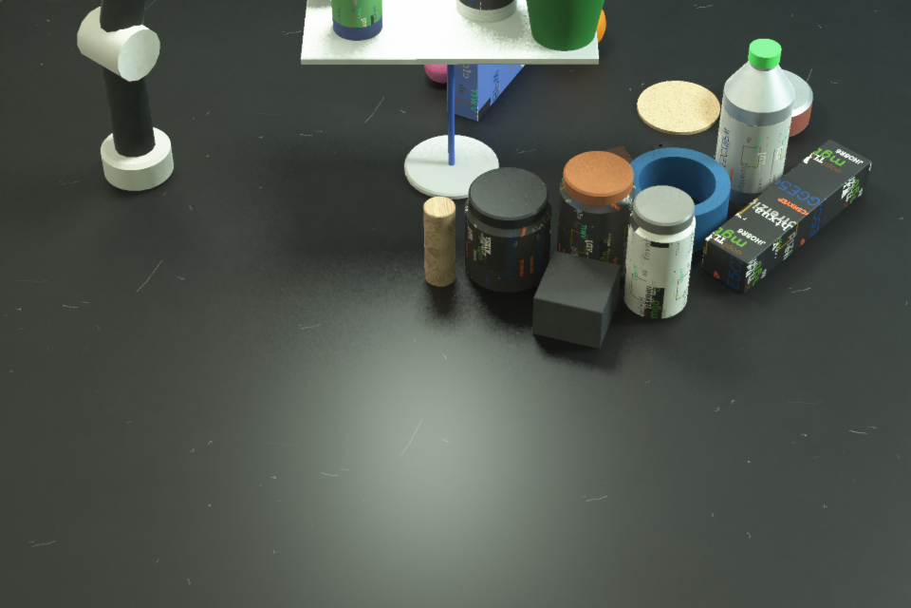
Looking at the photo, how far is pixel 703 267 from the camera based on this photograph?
1.768 m

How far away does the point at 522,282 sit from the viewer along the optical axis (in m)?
1.737

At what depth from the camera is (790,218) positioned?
5.788ft

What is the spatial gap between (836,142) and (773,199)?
114 mm

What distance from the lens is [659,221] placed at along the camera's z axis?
1.639 metres

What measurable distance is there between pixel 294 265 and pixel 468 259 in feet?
0.562

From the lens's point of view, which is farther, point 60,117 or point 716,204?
point 60,117

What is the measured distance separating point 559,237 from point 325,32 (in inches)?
11.52

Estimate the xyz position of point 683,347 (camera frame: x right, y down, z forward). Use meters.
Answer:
(0.211, 0.040, 1.697)

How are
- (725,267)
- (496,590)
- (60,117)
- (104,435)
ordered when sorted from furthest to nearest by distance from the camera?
(60,117)
(725,267)
(104,435)
(496,590)

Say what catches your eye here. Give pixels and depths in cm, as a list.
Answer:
- jar (659, 252): 165.7 cm
- coaster (678, 107): 194.6 cm

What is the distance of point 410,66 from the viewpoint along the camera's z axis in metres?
2.006

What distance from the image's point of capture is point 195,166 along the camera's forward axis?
6.189ft

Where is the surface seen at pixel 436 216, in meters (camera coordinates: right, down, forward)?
(-0.018, -0.081, 1.695)

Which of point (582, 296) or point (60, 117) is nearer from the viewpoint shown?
point (582, 296)

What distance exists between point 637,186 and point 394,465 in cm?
39.2

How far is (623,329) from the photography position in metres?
1.715

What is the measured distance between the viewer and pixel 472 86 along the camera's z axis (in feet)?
6.261
